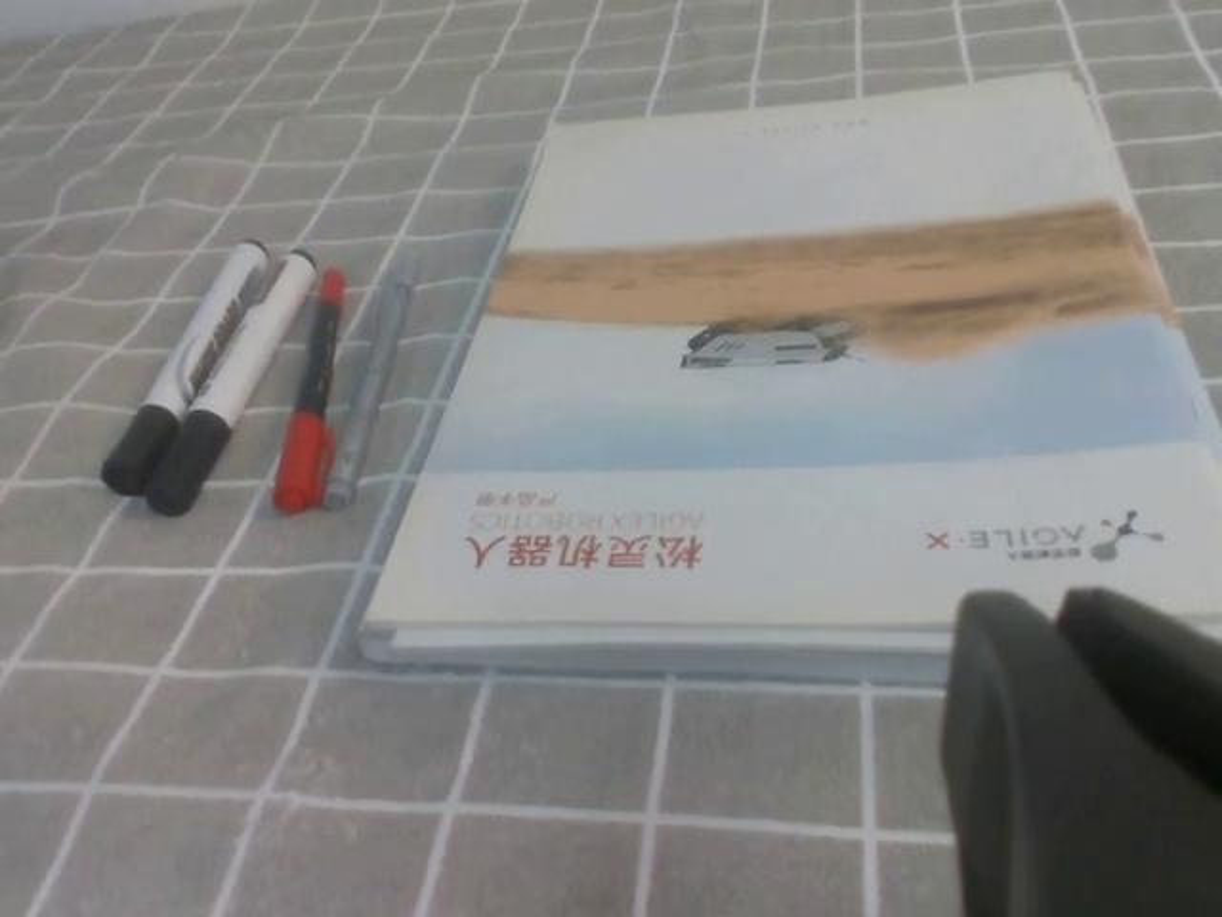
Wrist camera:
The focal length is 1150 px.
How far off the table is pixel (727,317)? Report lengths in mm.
17 millimetres
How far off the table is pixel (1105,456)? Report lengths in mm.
19 millimetres
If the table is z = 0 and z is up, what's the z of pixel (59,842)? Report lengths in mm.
0 millimetres
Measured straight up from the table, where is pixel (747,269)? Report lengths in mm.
17 millimetres
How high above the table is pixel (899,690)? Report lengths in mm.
0 millimetres
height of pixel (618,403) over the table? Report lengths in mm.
17 millimetres
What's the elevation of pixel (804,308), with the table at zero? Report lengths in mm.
17 millimetres
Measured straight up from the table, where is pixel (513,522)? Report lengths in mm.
18 millimetres
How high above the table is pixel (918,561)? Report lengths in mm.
17 millimetres
